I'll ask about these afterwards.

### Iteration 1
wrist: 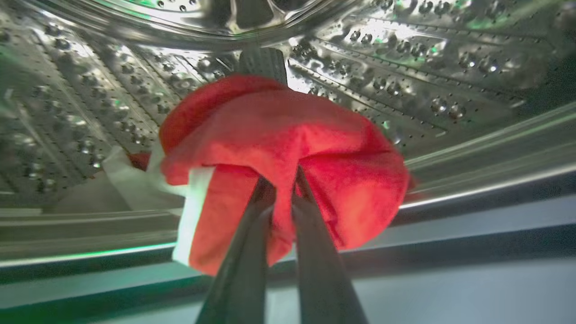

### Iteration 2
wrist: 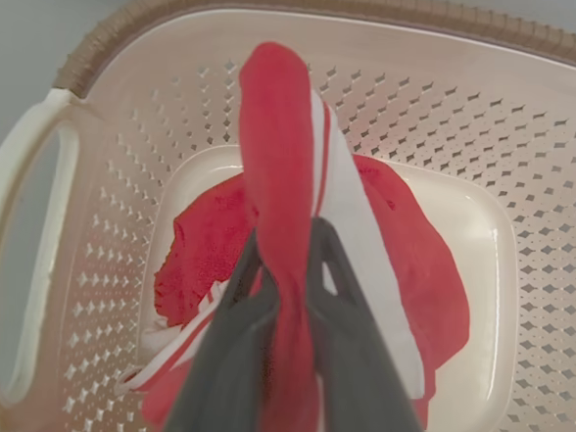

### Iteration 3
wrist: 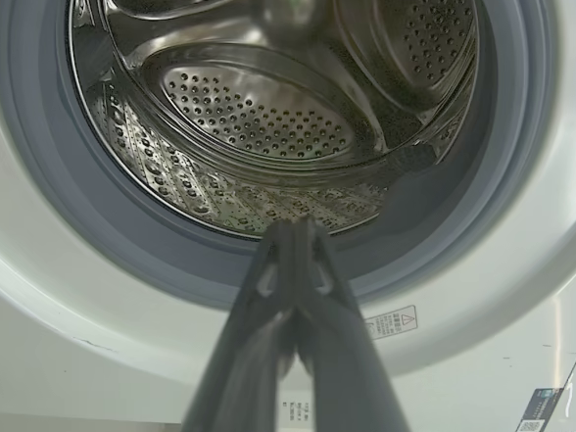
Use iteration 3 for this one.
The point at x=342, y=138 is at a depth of 0.752 m.
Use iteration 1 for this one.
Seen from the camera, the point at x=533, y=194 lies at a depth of 0.107 m.
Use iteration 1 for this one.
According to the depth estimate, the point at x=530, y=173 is 0.106 m from the camera.
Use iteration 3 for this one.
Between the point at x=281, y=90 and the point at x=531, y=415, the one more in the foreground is the point at x=531, y=415.
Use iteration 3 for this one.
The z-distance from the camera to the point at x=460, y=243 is 0.356 m.
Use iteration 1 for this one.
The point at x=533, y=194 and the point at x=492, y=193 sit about 0.018 m from each other.
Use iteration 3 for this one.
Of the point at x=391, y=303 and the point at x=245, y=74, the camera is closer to the point at x=391, y=303.
